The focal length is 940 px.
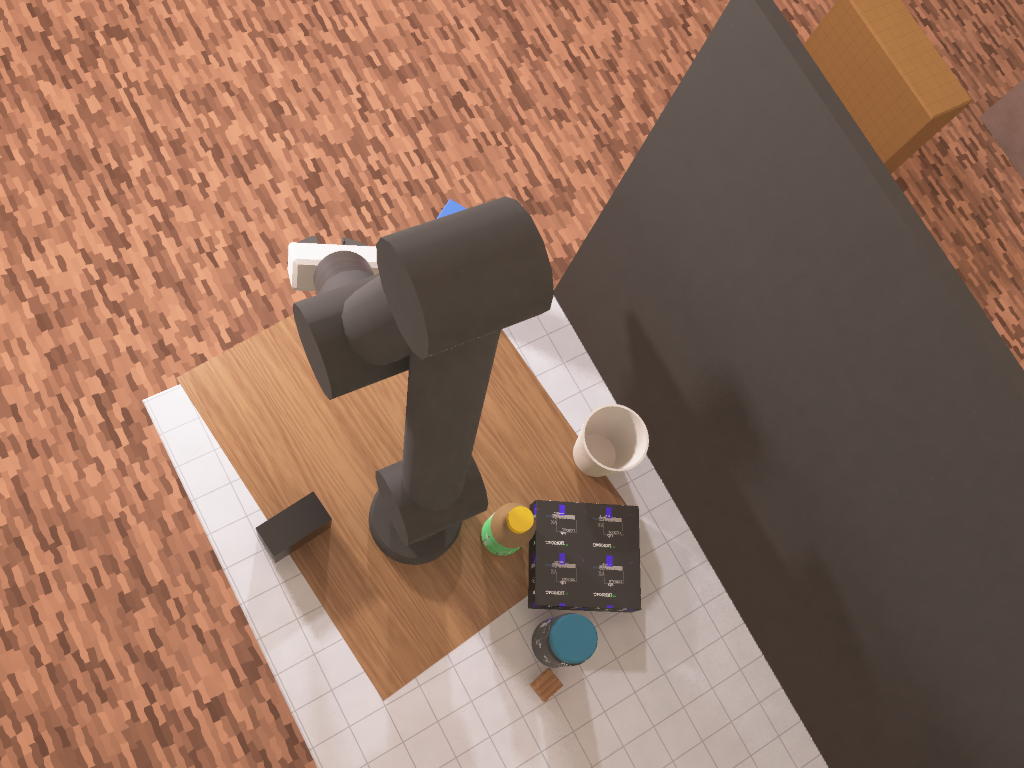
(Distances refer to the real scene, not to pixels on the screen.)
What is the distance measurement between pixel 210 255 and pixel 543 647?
49.12 inches

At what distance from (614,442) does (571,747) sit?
0.39m

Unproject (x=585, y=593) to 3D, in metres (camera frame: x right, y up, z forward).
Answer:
(0.092, -0.262, 1.177)

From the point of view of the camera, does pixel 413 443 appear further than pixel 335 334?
Yes

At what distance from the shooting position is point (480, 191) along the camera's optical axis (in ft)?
7.13

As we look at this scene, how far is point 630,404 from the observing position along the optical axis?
65.81 inches

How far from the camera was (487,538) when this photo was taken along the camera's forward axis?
1.17m

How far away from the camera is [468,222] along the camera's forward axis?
63.4 centimetres

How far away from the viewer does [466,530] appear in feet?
3.97

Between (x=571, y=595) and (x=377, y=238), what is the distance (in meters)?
1.15

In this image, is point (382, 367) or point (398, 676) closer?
point (382, 367)

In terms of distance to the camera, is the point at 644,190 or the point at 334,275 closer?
the point at 334,275

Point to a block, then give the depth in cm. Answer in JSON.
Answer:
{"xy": [546, 685], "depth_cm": 115.7}

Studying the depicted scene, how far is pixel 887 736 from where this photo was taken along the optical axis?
1.38 metres

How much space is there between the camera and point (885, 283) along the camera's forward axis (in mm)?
1000

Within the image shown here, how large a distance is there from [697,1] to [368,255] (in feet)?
6.13

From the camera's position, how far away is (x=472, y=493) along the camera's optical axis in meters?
1.01

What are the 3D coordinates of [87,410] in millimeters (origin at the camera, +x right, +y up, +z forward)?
(-830, -52, 1842)
